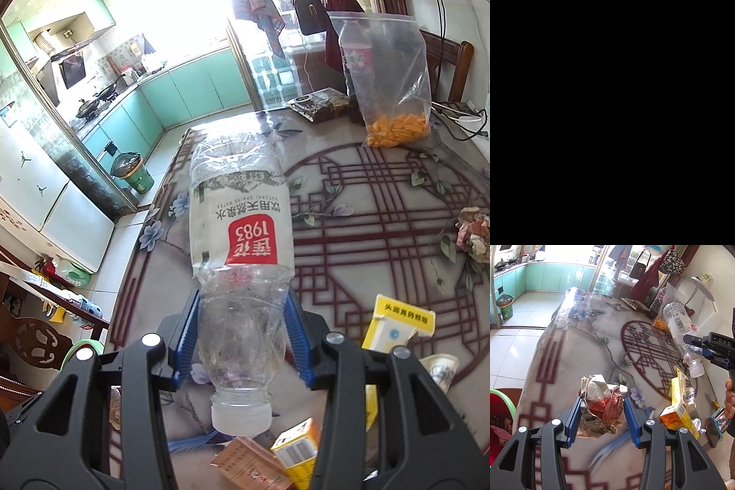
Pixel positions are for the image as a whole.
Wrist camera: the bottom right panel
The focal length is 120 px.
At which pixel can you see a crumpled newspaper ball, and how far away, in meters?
(601,410), 0.097 meters

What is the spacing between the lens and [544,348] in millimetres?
252

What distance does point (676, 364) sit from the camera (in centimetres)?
44.6

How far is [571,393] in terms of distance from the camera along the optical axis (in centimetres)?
22.0

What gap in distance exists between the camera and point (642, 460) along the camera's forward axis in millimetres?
187

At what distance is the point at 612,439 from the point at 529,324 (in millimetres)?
1685

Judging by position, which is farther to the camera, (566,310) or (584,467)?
(566,310)

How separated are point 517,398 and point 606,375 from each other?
0.45 metres

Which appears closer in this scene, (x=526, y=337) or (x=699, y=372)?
(x=699, y=372)

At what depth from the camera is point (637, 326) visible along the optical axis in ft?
1.61

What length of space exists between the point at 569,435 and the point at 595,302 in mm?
566

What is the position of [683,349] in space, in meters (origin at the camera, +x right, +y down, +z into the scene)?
(0.143, -0.038, 0.200)

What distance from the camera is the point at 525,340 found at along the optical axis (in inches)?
41.39

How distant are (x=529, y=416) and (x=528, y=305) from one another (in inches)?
85.19

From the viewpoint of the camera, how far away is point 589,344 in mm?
314

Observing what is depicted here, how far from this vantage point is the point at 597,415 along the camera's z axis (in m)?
0.10

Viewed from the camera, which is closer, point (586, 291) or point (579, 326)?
point (579, 326)

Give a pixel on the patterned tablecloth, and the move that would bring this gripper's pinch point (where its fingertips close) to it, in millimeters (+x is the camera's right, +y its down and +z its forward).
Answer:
(584, 350), offset (-62, -84, 167)

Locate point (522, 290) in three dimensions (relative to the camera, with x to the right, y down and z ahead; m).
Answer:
(-1.879, -1.703, 1.497)
